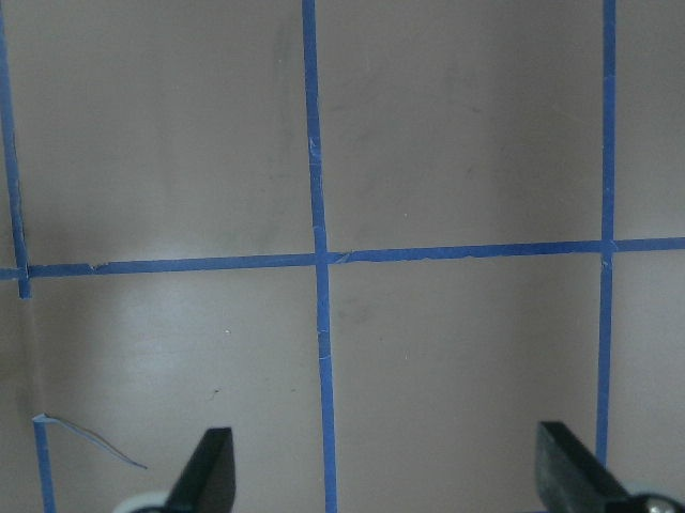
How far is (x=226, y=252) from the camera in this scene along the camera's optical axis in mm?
411

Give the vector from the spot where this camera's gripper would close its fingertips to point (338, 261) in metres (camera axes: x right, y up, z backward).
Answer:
(-0.017, 0.054, -0.254)

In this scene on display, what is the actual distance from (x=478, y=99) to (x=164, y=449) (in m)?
0.40

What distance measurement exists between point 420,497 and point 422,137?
313 mm

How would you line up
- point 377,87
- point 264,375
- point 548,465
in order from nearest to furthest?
point 548,465 < point 377,87 < point 264,375

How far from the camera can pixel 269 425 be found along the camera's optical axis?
0.43 m

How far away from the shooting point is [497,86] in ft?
1.31

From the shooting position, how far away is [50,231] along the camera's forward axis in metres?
0.41

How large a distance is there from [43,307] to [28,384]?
2.73 inches

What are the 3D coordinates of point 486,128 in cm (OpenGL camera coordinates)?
(11.5, 10.3, -40.3)

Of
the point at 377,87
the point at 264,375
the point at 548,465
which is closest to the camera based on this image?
the point at 548,465

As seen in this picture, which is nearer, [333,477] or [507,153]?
[507,153]

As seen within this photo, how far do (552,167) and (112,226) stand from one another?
36.3cm

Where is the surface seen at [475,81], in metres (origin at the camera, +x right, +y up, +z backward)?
(0.105, 0.140, -0.398)

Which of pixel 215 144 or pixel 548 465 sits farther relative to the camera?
pixel 215 144

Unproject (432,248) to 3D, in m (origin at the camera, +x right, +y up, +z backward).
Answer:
(0.073, 0.007, -0.414)

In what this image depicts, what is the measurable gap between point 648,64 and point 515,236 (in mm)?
173

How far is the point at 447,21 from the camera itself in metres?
0.39

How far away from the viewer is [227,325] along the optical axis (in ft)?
1.37

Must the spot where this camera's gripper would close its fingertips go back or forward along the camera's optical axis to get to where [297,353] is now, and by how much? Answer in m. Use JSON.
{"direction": "forward", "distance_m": 0.263}

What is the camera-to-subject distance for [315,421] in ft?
1.41

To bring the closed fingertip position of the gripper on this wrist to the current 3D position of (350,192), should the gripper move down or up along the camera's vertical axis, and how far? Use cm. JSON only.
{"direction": "up", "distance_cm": 11.0}

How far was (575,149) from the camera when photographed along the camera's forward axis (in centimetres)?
40.6

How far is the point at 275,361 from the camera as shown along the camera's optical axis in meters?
0.42

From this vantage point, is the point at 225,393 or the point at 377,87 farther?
the point at 225,393

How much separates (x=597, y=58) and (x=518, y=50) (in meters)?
0.07

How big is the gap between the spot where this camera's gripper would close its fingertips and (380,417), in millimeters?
284
